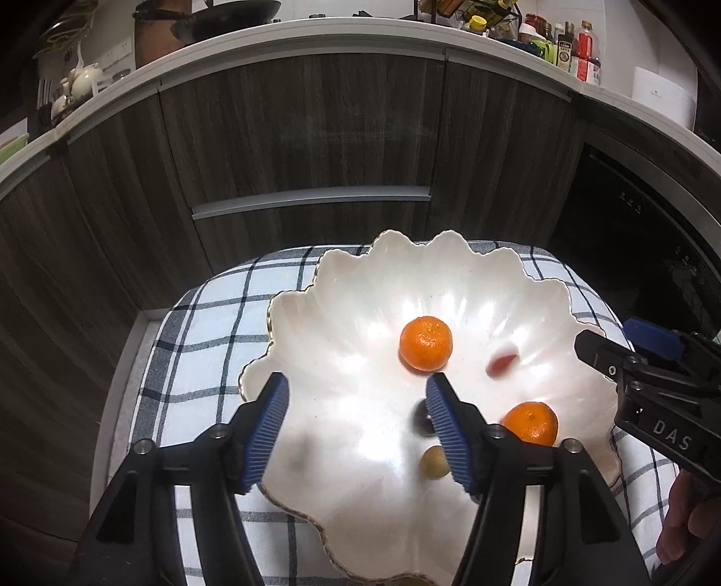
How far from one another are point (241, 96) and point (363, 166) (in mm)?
308

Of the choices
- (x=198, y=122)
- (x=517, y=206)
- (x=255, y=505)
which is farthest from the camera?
(x=517, y=206)

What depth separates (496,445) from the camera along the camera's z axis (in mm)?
65

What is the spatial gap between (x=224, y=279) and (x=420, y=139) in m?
0.481

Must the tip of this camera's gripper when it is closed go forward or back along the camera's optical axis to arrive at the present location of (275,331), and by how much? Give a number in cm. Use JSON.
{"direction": "forward", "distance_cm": 5.5}

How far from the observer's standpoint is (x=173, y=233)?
1.966 feet

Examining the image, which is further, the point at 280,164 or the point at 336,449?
the point at 280,164

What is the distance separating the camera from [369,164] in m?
0.546

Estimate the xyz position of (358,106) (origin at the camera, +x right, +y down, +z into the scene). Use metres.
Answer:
(0.003, -0.397, 0.443)

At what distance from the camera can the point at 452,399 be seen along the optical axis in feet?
0.305

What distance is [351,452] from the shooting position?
180mm

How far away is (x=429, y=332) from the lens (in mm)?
210

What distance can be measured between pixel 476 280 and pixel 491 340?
6.1 centimetres

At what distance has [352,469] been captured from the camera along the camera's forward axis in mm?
170

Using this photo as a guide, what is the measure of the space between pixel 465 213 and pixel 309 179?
400 millimetres

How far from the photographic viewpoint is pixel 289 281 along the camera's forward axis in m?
0.305

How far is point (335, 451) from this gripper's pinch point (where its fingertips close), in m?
0.082

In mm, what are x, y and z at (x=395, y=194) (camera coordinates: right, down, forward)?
(90, -262, 604)

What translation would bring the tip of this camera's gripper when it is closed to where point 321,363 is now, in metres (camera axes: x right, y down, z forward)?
(-0.028, 0.010, 0.085)

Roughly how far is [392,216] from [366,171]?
0.133m

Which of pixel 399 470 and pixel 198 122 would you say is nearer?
pixel 399 470

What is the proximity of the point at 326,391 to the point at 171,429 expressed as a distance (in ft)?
0.477

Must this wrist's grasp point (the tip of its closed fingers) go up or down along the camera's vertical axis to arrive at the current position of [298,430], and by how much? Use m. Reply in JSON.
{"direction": "down", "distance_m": 0.047}

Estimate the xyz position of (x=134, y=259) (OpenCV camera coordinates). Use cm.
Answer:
(-66.8, -14.5, 62.8)

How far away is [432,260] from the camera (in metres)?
0.259

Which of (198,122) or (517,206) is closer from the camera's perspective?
(198,122)

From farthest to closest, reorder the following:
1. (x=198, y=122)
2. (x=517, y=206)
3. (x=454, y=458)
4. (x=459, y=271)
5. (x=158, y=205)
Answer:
(x=517, y=206)
(x=158, y=205)
(x=198, y=122)
(x=459, y=271)
(x=454, y=458)
